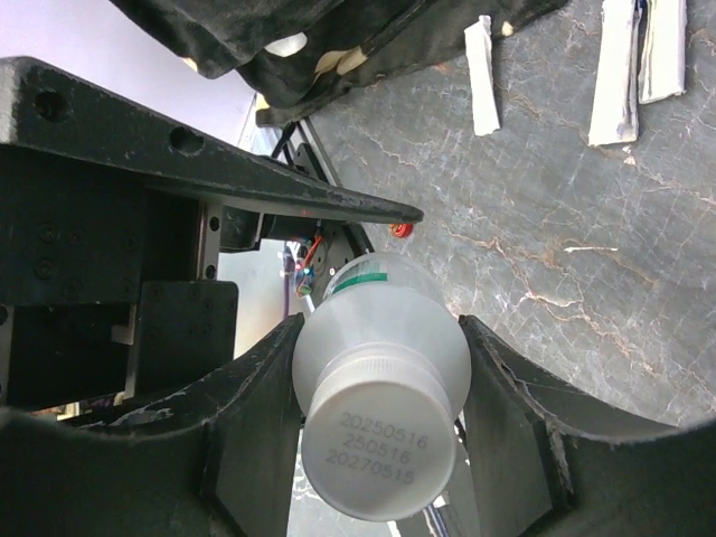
Euclidean distance pixel <691, 256> to pixel <97, 301> (mm): 255
camera proximity pixel <97, 301> vs pixel <691, 256>: pixel <97, 301>
pixel <393, 207> observed depth (mm): 164
lens-to-pixel <446, 96> distance (mm): 386
pixel <393, 207> to pixel <446, 96> straight line (mm): 259
